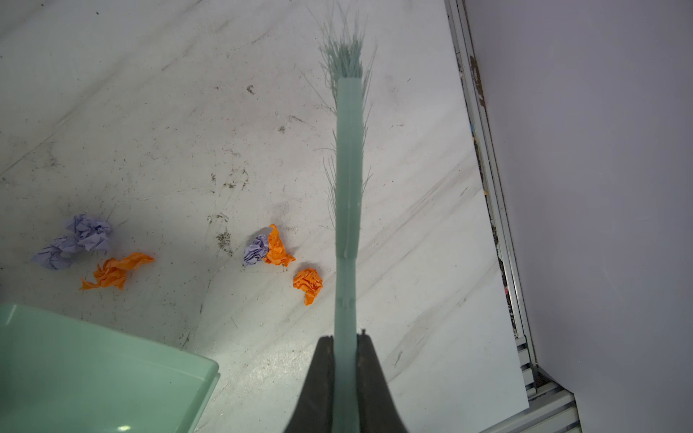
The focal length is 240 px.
Input: Checking: how far is pixel (369, 364) from my camera right now? Report lengths in cm.
Output: 7.6 cm.
Input: Please report the distance between the lens and pixel (142, 255). Report lengths in cm.
Output: 26.0 cm.
Input: How far does the camera sit from pixel (131, 116)? Report lengths in cm.
Output: 26.6 cm.
Input: Let me check the distance from pixel (131, 116) to pixel (284, 397). Report lengths in cm.
Output: 34.6 cm.
Input: i need the depth for pixel (164, 129)
Report lengths in cm.
Output: 27.2 cm.
Input: Where along the depth axis is pixel (171, 183), counting from the camera? Report lengths in cm.
Output: 27.2 cm.
Input: From where this photo was taken, how far away is pixel (298, 71)? Report lengths in cm.
Output: 30.1 cm.
